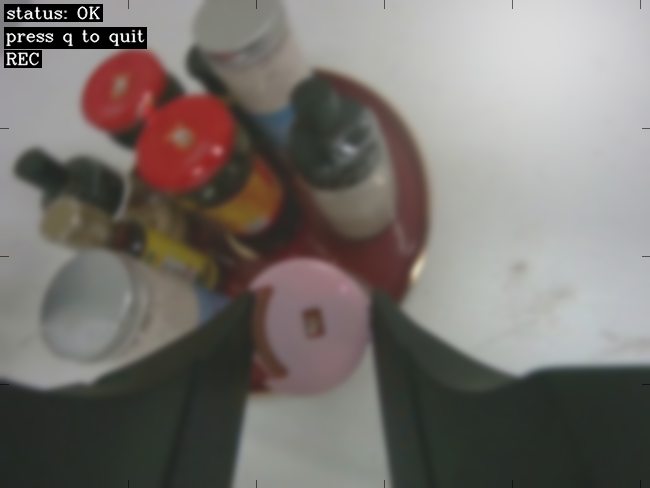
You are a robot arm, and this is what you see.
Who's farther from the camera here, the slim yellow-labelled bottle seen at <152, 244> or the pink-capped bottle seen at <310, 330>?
That's the slim yellow-labelled bottle.
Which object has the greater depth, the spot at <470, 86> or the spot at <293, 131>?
The spot at <470, 86>, it's more distant.
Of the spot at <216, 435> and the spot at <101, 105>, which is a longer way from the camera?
Farther: the spot at <101, 105>
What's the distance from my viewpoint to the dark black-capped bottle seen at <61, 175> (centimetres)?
Its depth is about 27.4 cm.
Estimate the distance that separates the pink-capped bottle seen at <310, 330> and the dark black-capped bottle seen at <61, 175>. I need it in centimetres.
~23.8 cm
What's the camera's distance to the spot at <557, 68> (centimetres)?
It's roughly 33.5 cm from the lens.
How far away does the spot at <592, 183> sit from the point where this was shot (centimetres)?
That's 29.9 cm.
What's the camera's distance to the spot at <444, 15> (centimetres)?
Close to 38.4 cm.
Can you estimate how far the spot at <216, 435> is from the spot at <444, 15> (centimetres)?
Best guess: 42.0 cm.
